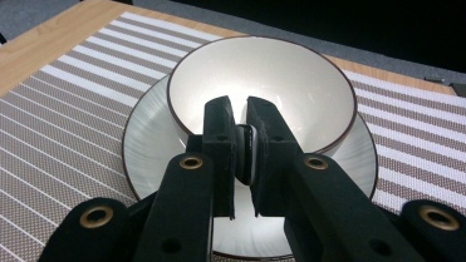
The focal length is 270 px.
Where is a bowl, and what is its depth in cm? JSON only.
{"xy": [240, 67], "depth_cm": 21.0}
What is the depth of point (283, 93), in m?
0.21
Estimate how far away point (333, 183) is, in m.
0.06
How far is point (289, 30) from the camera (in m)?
1.22
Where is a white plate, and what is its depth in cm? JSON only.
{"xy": [250, 237], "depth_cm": 16.8}
